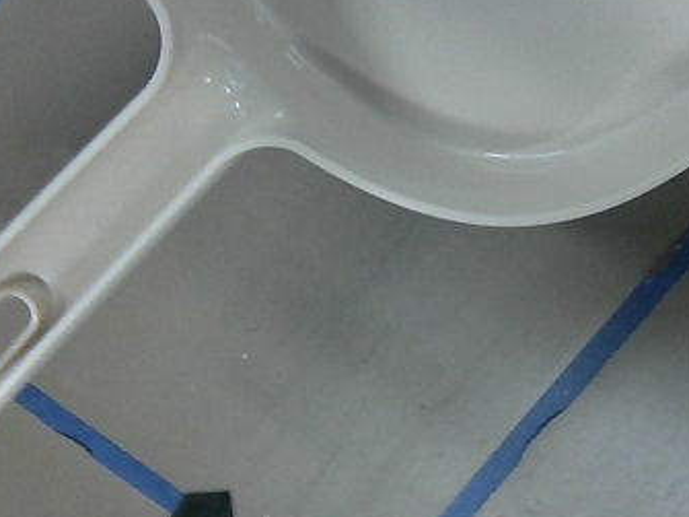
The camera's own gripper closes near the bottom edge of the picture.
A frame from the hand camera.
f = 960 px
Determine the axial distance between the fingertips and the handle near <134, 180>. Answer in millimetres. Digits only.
111
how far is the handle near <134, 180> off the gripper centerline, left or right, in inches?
4 to the left
